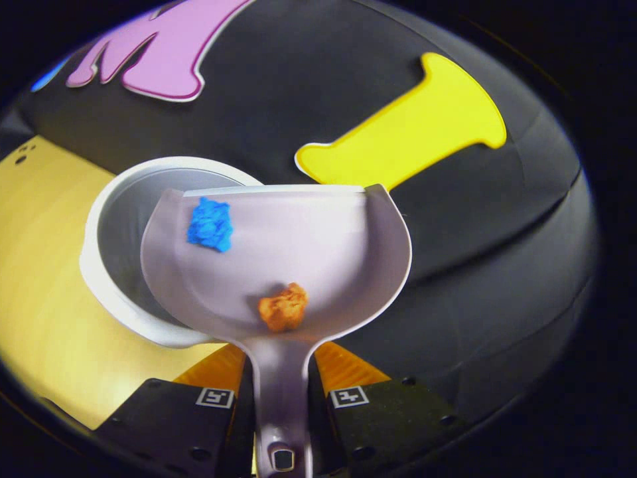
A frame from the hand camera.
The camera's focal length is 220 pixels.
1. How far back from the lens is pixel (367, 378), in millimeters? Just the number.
81
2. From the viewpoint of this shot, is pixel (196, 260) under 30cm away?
Yes
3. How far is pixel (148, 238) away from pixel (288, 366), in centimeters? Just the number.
14.6
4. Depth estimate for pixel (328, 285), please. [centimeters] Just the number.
16.4
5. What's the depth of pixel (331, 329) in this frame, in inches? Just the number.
5.0
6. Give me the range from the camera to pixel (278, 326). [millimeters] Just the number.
133
